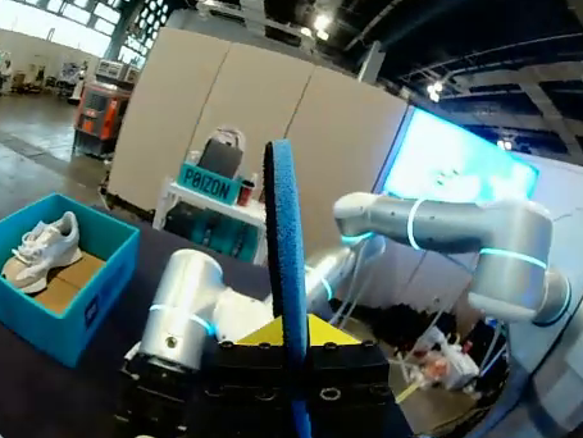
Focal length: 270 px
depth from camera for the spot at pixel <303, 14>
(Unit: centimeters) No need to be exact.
534 cm
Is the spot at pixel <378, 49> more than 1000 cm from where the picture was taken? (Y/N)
N
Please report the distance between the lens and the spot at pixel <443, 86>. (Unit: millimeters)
5665 mm
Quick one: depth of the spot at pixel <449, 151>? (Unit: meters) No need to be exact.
1.57 m
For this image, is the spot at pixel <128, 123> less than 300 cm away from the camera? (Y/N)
Y
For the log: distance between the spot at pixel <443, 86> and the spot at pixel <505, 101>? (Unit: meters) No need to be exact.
1.74 m
